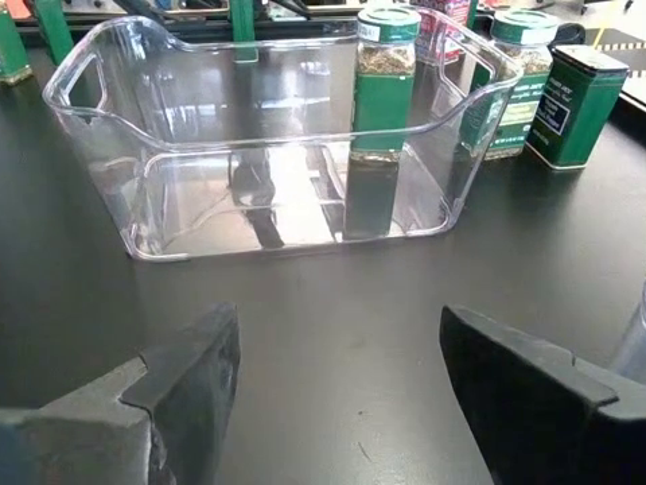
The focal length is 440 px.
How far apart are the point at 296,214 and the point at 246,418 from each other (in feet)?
0.41

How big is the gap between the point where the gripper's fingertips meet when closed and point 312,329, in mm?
140

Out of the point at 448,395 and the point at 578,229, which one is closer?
the point at 448,395

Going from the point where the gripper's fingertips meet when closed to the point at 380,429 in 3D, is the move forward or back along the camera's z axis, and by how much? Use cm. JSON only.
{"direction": "forward", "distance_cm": 9.3}

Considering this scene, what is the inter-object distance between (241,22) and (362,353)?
1.660ft

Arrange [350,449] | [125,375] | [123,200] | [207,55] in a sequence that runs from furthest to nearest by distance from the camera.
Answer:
[207,55] > [123,200] > [350,449] > [125,375]

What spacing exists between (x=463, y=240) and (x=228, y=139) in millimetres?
216

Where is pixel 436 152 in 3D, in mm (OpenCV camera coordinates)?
(67, -53, 262)

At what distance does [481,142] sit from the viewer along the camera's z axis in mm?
268

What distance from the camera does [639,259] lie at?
0.977 feet

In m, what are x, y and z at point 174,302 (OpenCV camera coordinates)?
(-0.089, 0.036, 0.258)

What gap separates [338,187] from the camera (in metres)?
0.27

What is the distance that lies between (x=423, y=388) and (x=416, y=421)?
0.02 m

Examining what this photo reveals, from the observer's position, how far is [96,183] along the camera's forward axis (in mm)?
237

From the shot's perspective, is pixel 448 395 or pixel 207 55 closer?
pixel 448 395

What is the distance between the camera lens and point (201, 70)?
0.35 meters

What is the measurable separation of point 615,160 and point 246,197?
1.120 ft

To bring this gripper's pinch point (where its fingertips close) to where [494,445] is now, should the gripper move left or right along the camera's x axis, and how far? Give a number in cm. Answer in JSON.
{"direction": "right", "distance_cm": 2.7}

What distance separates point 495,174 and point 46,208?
36.8 cm

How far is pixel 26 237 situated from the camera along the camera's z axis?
0.30m

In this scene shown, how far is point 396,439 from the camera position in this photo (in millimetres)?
199

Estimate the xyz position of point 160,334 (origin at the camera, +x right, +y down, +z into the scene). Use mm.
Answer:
(-91, 52, 240)

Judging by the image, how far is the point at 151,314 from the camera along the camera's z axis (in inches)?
9.90

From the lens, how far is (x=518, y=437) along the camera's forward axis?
0.08 m

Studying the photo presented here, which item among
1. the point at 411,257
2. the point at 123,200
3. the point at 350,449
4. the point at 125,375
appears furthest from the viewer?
the point at 411,257

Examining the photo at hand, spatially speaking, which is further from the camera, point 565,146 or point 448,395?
point 565,146

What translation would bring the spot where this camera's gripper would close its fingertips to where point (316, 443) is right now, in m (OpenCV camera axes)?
(-0.008, 0.071, 0.086)
